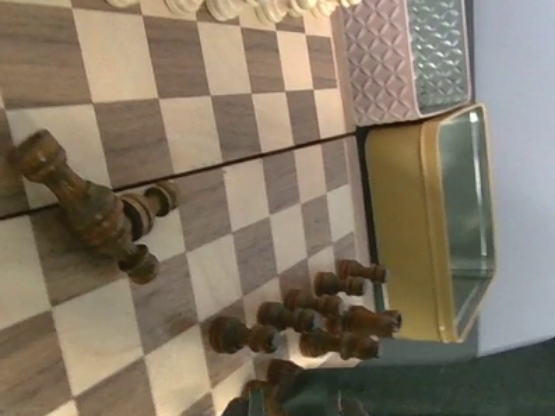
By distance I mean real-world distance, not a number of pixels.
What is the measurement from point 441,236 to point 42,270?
1.035 ft

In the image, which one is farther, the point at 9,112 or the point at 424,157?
the point at 424,157

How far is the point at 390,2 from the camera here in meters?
0.373

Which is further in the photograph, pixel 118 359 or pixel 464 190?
pixel 464 190

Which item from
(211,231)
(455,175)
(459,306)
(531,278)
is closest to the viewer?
(211,231)

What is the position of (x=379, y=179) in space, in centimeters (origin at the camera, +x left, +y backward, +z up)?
(-7.9, -42.5, 2.2)

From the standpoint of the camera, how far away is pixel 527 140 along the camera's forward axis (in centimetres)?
77.4

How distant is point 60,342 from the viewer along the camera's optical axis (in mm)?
165

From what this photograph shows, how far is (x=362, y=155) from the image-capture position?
0.423 meters

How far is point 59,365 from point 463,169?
480 mm

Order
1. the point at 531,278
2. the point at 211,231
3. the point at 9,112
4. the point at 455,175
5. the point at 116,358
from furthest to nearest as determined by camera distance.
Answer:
1. the point at 531,278
2. the point at 455,175
3. the point at 211,231
4. the point at 116,358
5. the point at 9,112

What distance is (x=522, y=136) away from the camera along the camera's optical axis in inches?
30.66

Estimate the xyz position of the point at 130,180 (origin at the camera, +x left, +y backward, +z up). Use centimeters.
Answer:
(5.0, -19.1, 0.9)

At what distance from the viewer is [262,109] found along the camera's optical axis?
0.858 feet

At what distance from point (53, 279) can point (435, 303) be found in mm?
330

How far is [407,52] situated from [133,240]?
0.267 metres

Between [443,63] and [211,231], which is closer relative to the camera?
[211,231]

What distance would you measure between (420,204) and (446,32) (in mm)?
200

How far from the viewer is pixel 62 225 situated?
0.167 metres

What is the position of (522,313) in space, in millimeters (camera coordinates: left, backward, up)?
(-347, -760, -150)

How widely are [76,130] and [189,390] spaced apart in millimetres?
107

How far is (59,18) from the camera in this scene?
171 millimetres

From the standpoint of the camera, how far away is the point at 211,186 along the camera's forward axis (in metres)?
0.228
